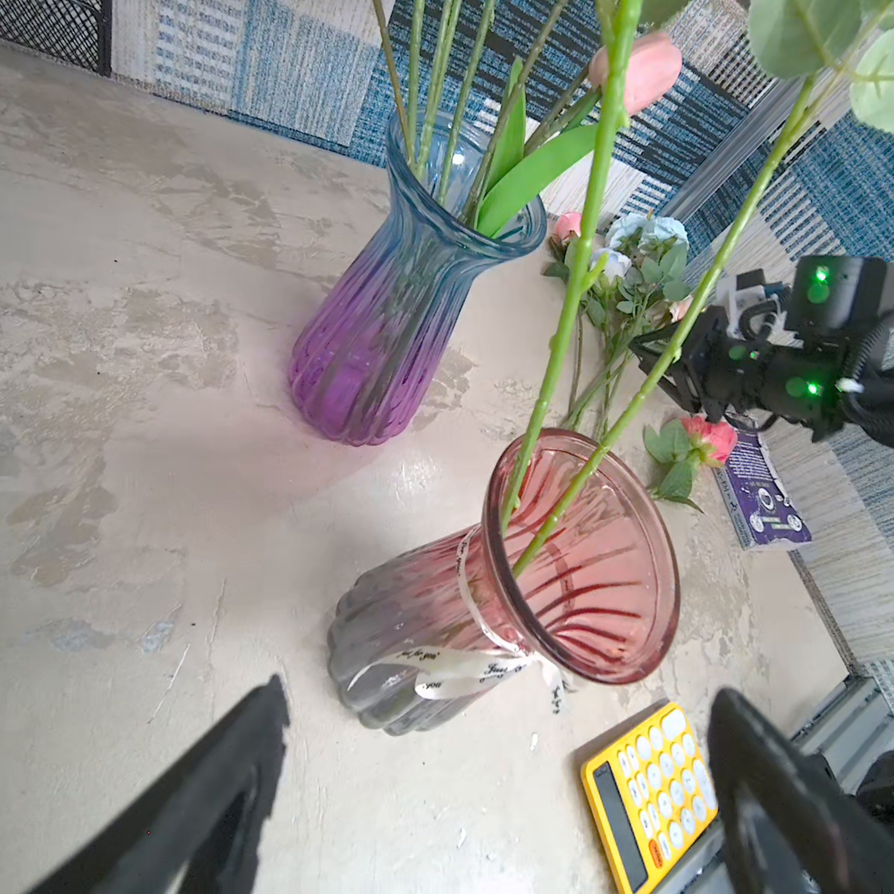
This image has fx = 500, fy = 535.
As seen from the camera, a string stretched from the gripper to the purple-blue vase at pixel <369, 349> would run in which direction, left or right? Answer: Left
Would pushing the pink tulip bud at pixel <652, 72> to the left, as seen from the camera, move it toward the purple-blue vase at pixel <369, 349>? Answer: Yes
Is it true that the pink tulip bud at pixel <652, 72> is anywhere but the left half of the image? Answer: Yes
